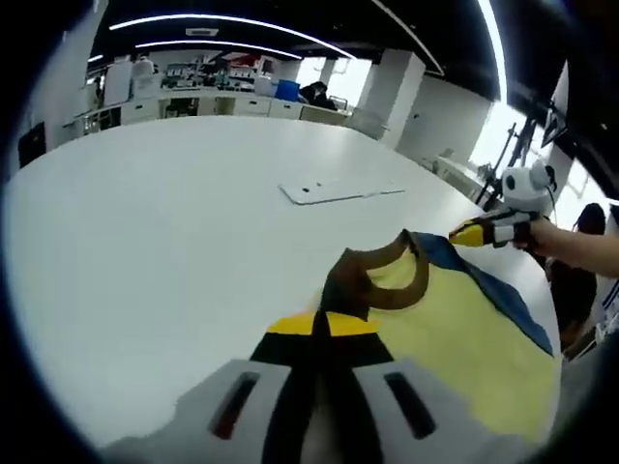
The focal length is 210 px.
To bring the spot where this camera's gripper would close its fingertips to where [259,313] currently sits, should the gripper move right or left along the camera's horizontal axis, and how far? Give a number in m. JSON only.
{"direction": "left", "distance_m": 0.039}

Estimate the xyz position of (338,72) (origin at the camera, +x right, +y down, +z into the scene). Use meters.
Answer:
(0.576, -4.459, 4.593)

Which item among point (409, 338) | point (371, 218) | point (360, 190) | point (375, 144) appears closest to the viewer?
point (409, 338)

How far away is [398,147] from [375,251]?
516.5 cm

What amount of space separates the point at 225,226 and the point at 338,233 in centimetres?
12.1

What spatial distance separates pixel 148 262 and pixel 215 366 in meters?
0.102

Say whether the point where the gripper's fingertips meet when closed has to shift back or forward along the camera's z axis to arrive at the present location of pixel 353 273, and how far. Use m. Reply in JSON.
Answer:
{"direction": "forward", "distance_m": 0.035}

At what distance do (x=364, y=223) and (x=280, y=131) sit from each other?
0.434 m

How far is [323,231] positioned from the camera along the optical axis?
22.5 cm

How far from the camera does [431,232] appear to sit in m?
0.305

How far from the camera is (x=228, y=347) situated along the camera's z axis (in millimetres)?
102

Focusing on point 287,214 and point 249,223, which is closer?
point 249,223

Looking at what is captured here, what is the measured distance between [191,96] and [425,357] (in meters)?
2.270

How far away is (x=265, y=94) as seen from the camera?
216.3 cm

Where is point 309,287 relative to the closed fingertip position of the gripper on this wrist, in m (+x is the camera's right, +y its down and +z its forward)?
(-0.005, -0.002, 0.036)

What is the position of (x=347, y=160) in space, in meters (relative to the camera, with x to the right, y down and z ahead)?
(0.069, -0.159, 0.469)

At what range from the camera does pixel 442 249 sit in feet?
0.808

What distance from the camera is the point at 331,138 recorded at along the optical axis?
0.648 metres

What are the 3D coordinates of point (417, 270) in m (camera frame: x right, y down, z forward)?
(0.108, 0.047, 0.202)

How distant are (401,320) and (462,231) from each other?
0.554 ft

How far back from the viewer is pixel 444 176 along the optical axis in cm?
203.4

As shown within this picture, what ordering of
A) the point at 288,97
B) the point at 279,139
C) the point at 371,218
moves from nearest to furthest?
1. the point at 371,218
2. the point at 279,139
3. the point at 288,97

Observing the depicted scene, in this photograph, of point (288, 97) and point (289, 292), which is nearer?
point (289, 292)

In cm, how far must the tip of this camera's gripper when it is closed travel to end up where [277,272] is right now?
5.2

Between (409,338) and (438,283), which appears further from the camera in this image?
(438,283)

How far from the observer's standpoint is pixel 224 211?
20.4cm

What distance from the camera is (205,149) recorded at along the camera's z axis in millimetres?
325
